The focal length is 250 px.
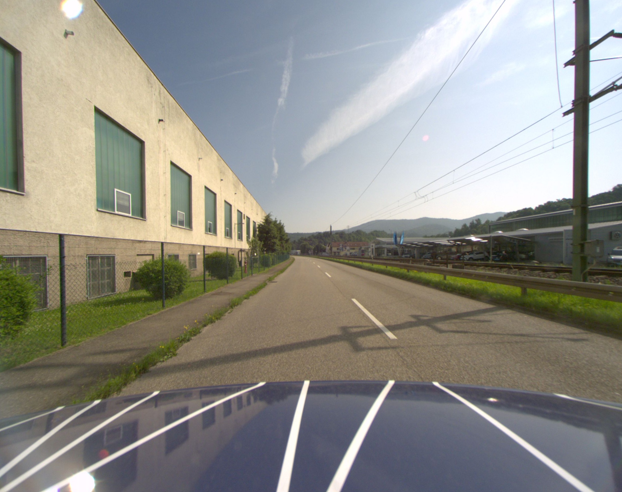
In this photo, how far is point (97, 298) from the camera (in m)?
9.44

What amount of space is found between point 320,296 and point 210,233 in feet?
52.8

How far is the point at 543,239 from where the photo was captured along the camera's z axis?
33019 mm

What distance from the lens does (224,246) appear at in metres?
25.9

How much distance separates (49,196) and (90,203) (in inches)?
60.4

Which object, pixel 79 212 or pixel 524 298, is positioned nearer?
pixel 524 298

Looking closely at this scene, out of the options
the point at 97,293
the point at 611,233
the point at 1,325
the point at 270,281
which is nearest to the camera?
the point at 1,325

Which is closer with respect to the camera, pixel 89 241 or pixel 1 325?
pixel 1 325

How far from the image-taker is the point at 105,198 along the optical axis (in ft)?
33.6

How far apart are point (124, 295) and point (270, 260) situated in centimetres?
1727

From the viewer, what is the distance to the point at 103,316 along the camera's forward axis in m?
6.73

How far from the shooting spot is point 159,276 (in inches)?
308

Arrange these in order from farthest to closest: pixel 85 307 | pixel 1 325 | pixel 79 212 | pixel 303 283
pixel 303 283
pixel 79 212
pixel 85 307
pixel 1 325

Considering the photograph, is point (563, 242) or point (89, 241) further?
point (563, 242)

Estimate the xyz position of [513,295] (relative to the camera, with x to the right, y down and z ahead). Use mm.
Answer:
(6530, 1590, 8149)

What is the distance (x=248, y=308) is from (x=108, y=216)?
7.34m

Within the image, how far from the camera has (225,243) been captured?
25922 millimetres

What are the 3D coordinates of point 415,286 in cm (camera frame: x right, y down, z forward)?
(476, 187, 1147)

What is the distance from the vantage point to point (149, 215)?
12.9 m

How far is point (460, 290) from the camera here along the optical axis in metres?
8.87

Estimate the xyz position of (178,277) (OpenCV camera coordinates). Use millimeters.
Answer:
(-4394, 1066, 8203)

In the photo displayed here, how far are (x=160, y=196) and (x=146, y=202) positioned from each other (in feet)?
4.93

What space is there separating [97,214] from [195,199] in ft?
31.3
